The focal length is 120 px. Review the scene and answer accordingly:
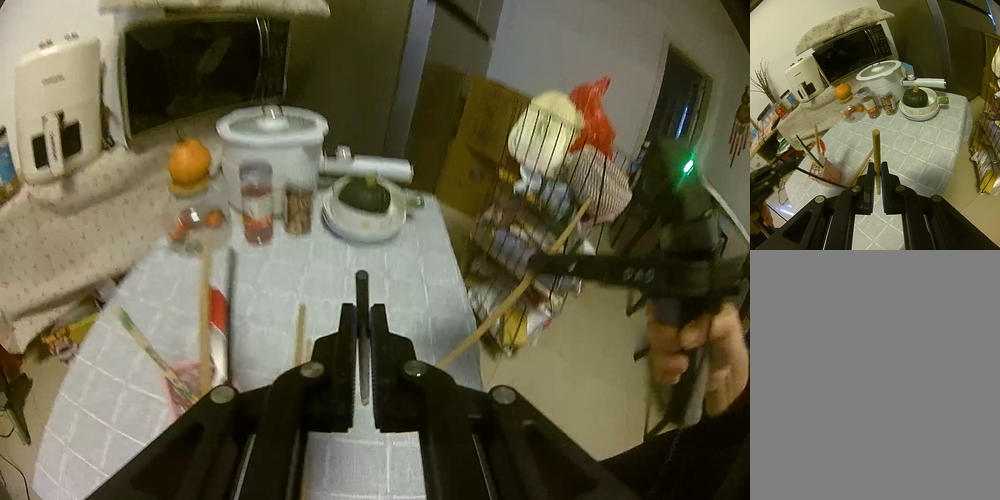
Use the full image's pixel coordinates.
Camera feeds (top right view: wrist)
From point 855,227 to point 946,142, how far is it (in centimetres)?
40.1

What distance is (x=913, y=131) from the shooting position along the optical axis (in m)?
0.427

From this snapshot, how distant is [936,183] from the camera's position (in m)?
0.271

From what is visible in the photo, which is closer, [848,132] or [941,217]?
[941,217]

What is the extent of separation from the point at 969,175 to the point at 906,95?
50.8 cm

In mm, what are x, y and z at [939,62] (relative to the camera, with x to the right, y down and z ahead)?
(368, -371, 542)

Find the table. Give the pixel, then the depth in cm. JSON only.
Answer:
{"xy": [916, 146], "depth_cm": 38.0}

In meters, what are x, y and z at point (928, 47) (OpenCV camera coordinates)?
(0.314, -0.476, 0.547)

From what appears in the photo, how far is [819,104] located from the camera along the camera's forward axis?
74.9 centimetres

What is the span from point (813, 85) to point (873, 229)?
822 mm

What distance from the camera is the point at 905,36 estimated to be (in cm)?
66.8

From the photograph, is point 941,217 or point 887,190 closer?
point 941,217

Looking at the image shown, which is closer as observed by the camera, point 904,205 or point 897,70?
point 904,205

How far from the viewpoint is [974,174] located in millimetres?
404

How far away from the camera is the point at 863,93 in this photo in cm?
47.8

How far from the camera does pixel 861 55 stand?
61.9 cm

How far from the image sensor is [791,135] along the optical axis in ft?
2.570

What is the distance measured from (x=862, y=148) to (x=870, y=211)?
403mm
